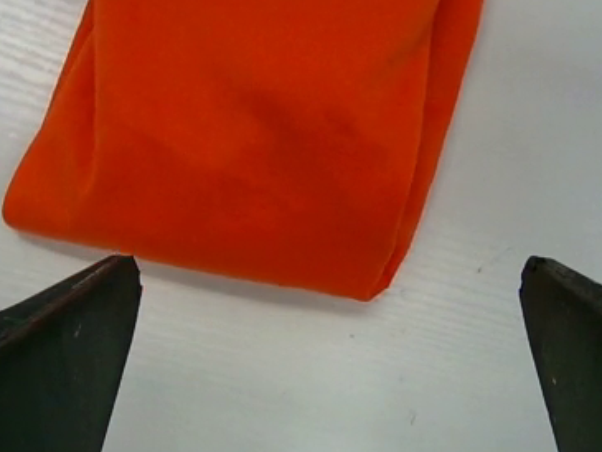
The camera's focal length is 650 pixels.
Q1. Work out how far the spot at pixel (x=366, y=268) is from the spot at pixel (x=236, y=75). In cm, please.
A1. 8.2

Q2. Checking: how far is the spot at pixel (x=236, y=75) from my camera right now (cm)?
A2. 21.8

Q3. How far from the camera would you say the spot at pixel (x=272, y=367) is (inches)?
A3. 10.3

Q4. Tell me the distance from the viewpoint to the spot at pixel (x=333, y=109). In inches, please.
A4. 8.4

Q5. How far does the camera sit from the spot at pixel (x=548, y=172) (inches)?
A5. 11.4

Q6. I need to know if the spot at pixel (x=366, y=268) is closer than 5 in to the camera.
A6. No.

